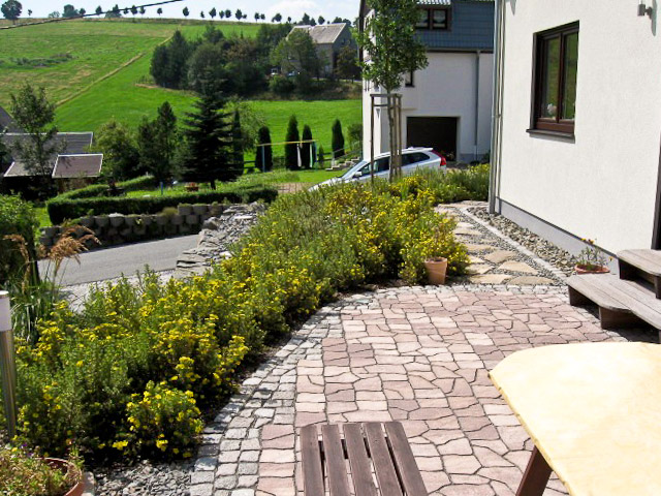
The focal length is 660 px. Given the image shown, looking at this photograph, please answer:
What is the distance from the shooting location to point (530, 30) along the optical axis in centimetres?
989

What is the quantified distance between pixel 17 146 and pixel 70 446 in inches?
1998

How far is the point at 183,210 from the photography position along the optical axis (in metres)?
23.2

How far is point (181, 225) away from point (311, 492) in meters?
21.4

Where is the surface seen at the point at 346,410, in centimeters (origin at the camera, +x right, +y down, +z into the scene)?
(11, 108, 442)

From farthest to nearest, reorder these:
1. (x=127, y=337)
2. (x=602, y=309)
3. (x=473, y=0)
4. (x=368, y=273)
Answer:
(x=473, y=0) → (x=368, y=273) → (x=602, y=309) → (x=127, y=337)

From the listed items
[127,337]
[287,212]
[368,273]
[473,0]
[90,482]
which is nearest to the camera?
[90,482]

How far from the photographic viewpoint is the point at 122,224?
23.2m

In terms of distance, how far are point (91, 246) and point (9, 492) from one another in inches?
836

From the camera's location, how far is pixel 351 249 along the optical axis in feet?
25.7

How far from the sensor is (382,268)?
779 centimetres

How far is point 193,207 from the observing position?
75.7 feet

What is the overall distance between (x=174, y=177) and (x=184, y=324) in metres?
42.1

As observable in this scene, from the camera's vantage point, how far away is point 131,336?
16.2 ft

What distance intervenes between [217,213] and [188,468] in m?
19.5

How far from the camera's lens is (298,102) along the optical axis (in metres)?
73.3

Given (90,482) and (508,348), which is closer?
(90,482)

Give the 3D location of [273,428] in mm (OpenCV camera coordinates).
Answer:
(-365, 1148, 4234)

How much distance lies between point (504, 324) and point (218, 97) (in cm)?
3181

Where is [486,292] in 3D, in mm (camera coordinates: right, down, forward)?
(1689, 485, 7176)

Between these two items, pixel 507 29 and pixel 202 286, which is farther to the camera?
pixel 507 29

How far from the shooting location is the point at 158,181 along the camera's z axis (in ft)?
147

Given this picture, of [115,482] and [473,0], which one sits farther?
[473,0]
